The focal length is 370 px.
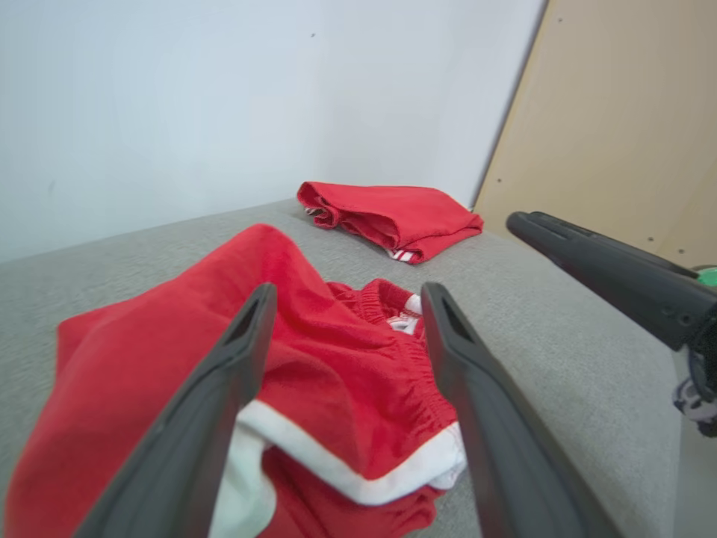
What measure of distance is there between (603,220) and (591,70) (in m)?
0.41

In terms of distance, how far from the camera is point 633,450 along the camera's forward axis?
0.856ft

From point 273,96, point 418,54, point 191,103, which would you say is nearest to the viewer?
point 191,103

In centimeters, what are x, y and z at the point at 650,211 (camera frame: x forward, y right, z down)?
(98.1, 77.9, -15.3)

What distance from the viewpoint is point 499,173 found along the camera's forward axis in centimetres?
120.2

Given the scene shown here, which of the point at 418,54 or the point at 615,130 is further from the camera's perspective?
the point at 615,130

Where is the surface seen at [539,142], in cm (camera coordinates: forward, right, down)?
(108.2, 53.2, -37.4)

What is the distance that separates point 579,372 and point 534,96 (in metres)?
0.99

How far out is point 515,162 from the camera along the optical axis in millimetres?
1150

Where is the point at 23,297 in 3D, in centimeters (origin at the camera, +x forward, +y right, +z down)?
(23.2, -22.8, 1.9)

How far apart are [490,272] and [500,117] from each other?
1032 mm

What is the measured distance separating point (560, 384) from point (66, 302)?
0.37 m

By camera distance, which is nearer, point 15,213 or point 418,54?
point 15,213

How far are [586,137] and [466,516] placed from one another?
3.663 feet

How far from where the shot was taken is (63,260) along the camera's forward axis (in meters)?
0.28

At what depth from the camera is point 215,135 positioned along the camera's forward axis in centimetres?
51.7

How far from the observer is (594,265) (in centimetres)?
14.7

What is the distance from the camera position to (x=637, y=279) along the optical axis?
136 mm

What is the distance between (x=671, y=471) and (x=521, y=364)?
114 millimetres

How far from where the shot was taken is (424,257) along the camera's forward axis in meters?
0.41

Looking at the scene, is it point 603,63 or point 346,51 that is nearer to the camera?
point 346,51

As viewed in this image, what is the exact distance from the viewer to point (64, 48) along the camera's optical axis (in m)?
0.34

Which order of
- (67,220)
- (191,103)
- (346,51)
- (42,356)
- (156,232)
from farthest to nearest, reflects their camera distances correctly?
(346,51)
(191,103)
(67,220)
(156,232)
(42,356)
